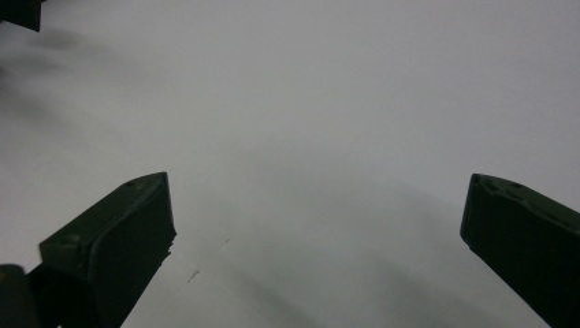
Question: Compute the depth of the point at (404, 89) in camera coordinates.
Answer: The point at (404, 89) sits about 7.0 inches away.

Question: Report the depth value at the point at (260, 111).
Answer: The depth is 6.9 inches.

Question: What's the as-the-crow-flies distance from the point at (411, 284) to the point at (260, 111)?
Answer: It's about 4.6 inches.

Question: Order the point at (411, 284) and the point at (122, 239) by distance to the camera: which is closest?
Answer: The point at (122, 239) is nearer the lens.

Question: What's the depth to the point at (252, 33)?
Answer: Estimated at 9.0 inches.

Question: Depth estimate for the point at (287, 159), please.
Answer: Around 6.0 inches.

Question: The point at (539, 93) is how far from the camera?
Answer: Roughly 6.5 inches.

